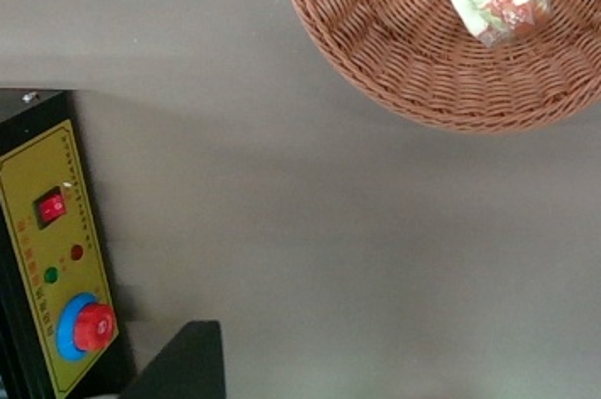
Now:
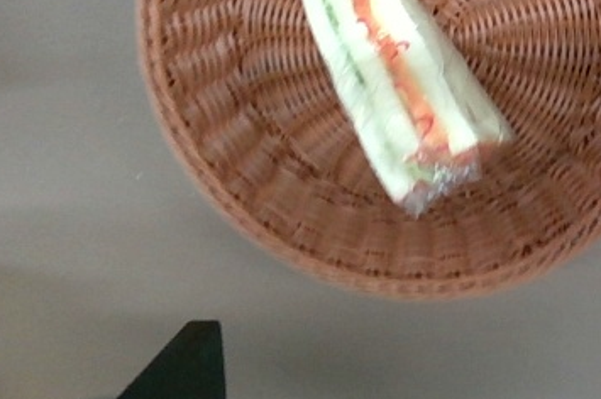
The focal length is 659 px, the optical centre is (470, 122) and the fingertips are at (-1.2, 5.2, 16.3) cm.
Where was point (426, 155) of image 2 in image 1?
[497, 5]
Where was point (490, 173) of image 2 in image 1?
[530, 42]
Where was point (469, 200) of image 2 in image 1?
[513, 62]
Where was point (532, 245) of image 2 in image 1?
[560, 95]
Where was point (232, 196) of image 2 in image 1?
[336, 44]
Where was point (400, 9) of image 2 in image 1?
out of view
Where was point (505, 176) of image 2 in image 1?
[541, 46]
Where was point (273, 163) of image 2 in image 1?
[364, 24]
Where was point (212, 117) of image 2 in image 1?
out of view
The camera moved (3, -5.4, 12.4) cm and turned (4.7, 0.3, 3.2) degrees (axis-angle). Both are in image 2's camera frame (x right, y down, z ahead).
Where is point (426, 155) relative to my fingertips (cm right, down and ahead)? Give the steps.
Match in image 1: (497, 5)
Lens distortion: small
Corrected for the turn = (497, 5) rotated by (-4.7, -0.3, -3.2) degrees = (488, 59)
Shift in y = 59 - 155 = -96 px
Pixels from centre = 59 - 122 = -63 px
Depth = (focal length · move down - pixels from centre · move ahead) / shift = (659 · (-5.4) - (-63) · 12.4) / (-96) = (-3558.6 - (-781.2)) / (-96) = -2777.4 / (-96) = 28.9 cm
Right of the camera = (x - centre x) · depth / focal length = (426 - 470) · 28.9 / 659 = -1.9 cm
Down from the camera = (y - centre y) · depth / focal length = (155 - 122) · 28.9 / 659 = 1.4 cm
Offset = (right, down, depth) - fingertips = (-1.9, 1.4, 28.9) - (-1.2, 5.2, 16.3) = (-0.7, -3.8, 12.6) cm
Between the fingers? no
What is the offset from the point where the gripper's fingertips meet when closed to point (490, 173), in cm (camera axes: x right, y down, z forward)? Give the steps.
Match in image 1: (530, 42)
Lens distortion: small
Corrected for the turn = (530, 42) rotated by (-4.7, -0.3, -3.2) degrees = (523, 93)
Shift in y = 93 - 173 = -80 px
Pixels from centre = 93 - 122 = -29 px
Depth = (focal length · move down - pixels from centre · move ahead) / shift = (659 · (-5.4) - (-29) · 12.4) / (-80) = (-3558.6 - (-359.6)) / (-80) = -3199 / (-80) = 40.0 cm
Right of the camera = (x - centre x) · depth / focal length = (490 - 470) · 40.0 / 659 = 1.2 cm
Down from the camera = (y - centre y) · depth / focal length = (173 - 122) · 40.0 / 659 = 3.1 cm
Offset = (right, down, depth) - fingertips = (1.2, 3.1, 40.0) - (-1.2, 5.2, 16.3) = (2.4, -2.1, 23.7) cm
Between the fingers? no
